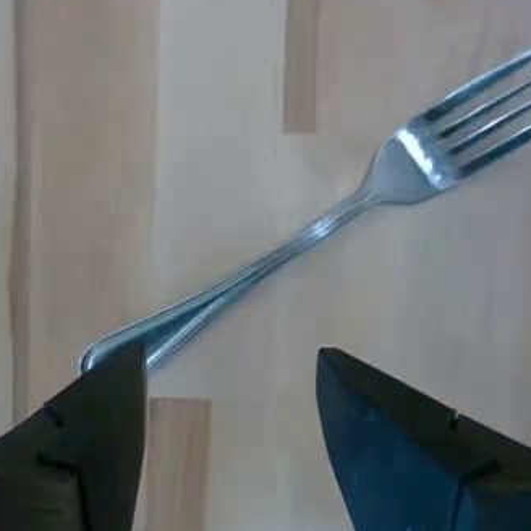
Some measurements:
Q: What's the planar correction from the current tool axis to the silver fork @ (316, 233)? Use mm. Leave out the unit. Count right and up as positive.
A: [34, 6]
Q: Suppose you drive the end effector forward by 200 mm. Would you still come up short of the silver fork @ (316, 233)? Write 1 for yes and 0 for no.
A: 0
